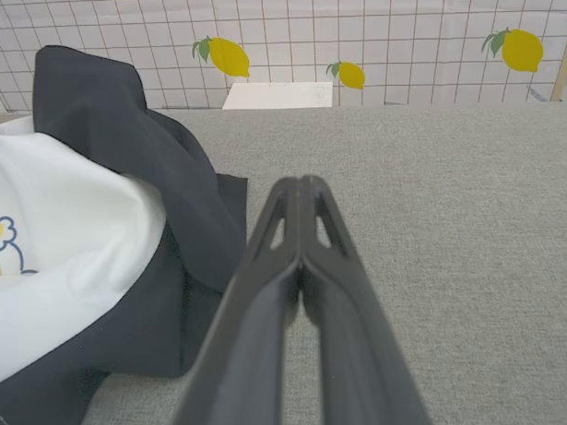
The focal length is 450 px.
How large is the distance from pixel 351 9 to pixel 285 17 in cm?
12.3

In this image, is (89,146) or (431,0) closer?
(89,146)

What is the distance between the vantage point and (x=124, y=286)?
0.220m

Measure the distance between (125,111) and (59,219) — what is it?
0.062 meters

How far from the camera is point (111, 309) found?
8.49 inches

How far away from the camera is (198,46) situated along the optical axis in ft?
2.866

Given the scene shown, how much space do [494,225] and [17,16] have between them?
0.961 meters

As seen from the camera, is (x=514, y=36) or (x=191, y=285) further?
(x=514, y=36)

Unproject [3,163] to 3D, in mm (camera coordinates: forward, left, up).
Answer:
(222, 139, 24)

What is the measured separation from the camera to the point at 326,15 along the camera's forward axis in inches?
31.81

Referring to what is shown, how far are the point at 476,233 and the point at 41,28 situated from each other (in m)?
0.928

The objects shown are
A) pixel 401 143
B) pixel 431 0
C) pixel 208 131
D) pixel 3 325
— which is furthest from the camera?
pixel 431 0

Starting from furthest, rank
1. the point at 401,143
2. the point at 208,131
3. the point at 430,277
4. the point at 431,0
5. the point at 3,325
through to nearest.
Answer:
the point at 431,0, the point at 208,131, the point at 401,143, the point at 430,277, the point at 3,325

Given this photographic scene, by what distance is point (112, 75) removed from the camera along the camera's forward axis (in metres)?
0.235

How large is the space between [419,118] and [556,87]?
62.9 cm

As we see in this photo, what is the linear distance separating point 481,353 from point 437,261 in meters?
0.060

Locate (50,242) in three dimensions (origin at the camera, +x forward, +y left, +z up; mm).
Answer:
(228, 116, -15)

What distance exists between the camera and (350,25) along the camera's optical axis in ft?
2.686

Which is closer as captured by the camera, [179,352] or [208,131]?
[179,352]

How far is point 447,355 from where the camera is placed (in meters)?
0.239

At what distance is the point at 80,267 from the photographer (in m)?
0.216

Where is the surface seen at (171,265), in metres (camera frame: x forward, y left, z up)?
(0.233, 0.056, -0.026)

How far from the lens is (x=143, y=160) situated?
0.716 ft
